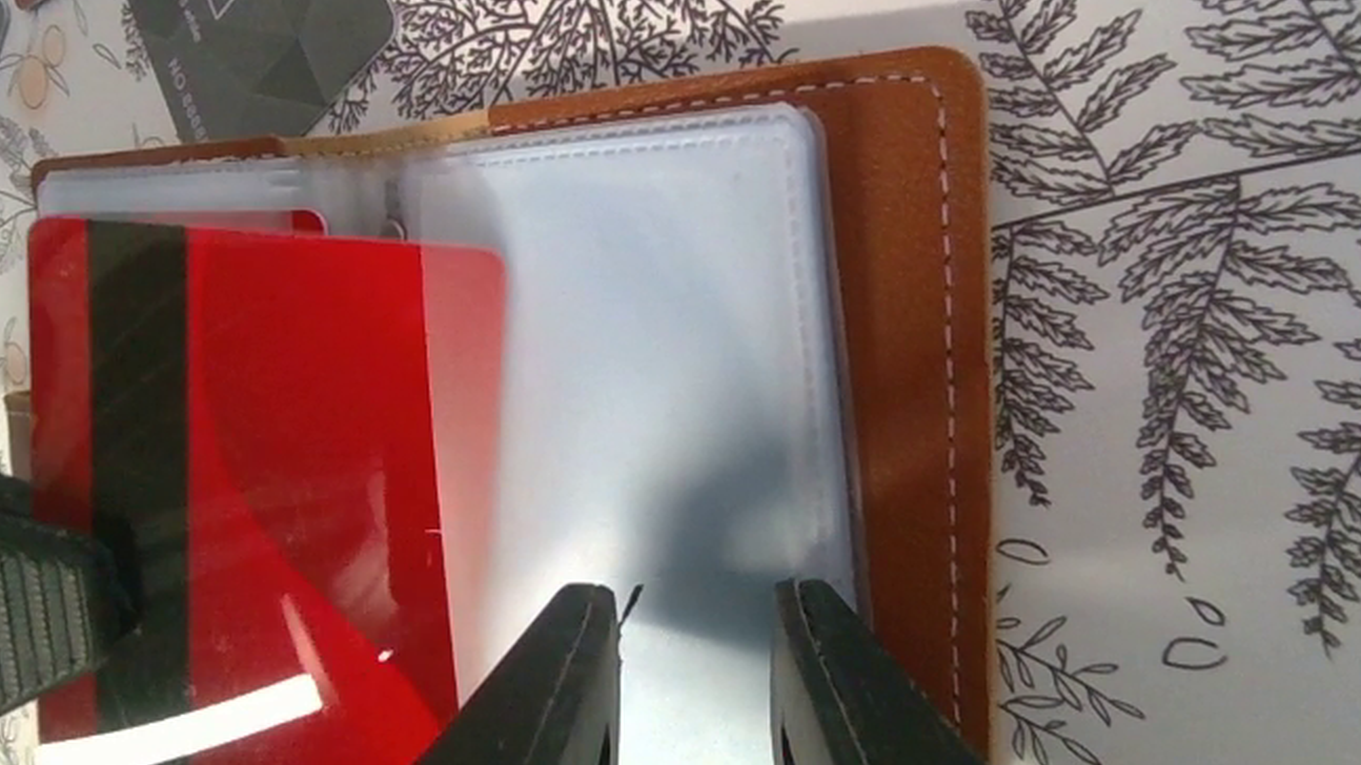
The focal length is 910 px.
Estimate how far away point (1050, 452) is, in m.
0.087
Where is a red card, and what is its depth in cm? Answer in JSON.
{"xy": [255, 360], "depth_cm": 10.5}
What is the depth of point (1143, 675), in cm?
8.4
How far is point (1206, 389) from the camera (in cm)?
8.0
